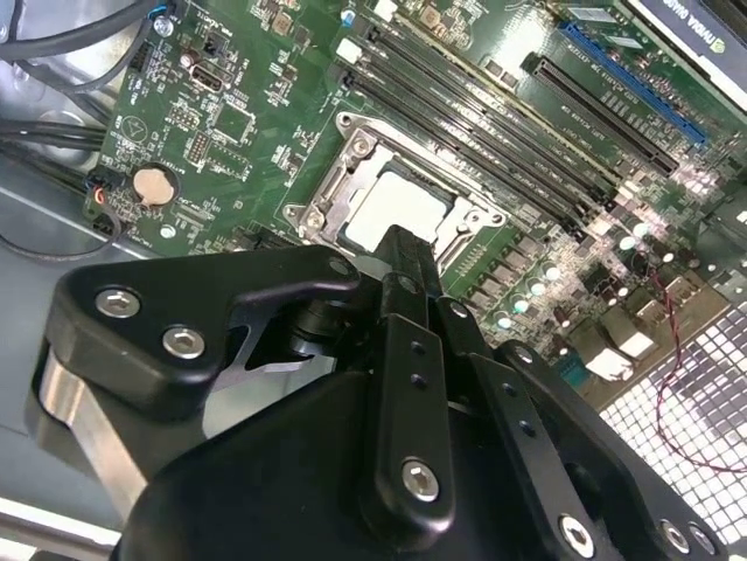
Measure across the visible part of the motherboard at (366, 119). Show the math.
True size ≈ 29.7 cm
Edges: (137, 56), (703, 214)
Size in the image = sqrt((703 - 137)^2 + (214 - 56)^2) = 588 px
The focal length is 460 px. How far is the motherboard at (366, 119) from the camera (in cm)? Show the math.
Depth = focal length * true size / size in the image = 460 * 29.7 / 588 = 23.2 cm
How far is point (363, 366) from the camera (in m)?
0.097
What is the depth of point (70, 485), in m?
0.149
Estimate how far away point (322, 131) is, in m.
0.226
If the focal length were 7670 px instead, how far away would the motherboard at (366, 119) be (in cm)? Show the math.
Depth = focal length * true size / size in the image = 7670 * 29.7 / 588 = 387.4 cm
